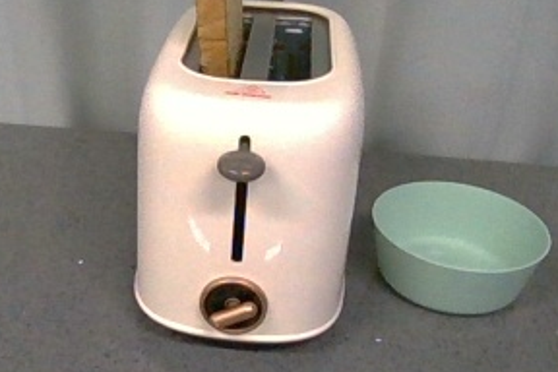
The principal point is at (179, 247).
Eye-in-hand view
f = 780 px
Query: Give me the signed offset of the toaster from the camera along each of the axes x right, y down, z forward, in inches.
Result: [1.5, -1.2, 16.2]
